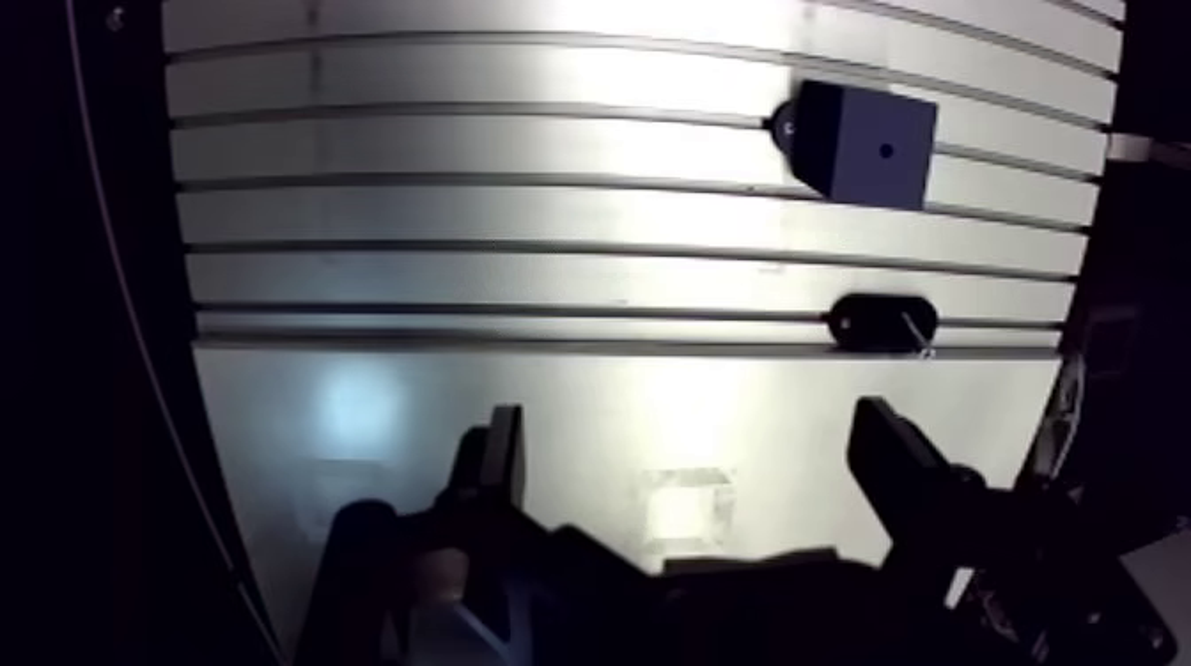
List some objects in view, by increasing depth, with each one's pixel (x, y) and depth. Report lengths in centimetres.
- dark blue box: [853, 146], 39.5 cm
- black oval bracket: [858, 323], 51.4 cm

